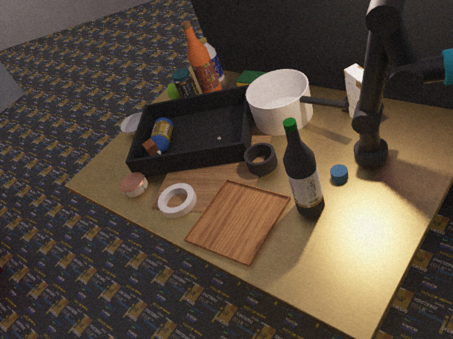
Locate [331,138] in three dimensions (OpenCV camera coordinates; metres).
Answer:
(0.319, -0.096, 1.315)

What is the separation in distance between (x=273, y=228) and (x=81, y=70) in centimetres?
291.8

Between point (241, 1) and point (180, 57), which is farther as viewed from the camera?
point (180, 57)

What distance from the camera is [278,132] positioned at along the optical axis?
1382 millimetres

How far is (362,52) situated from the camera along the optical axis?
1.458 m

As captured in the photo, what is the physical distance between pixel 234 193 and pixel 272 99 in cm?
42.2

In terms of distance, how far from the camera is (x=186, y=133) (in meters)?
1.536

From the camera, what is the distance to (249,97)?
1.424 metres

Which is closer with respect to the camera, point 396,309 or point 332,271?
point 332,271

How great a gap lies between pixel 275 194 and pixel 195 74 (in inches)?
23.86

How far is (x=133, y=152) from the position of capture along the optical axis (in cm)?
144.9

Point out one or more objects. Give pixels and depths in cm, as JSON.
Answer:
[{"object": "cube", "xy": [150, 147], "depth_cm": 140.6}]

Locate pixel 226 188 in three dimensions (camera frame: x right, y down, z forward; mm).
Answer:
(1, 58, 1293)

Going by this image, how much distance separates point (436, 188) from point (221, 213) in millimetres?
565

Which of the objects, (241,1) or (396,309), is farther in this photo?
(241,1)

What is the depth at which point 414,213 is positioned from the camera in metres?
1.055

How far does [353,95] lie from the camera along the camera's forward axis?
1.260 m

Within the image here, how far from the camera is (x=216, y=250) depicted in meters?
1.149
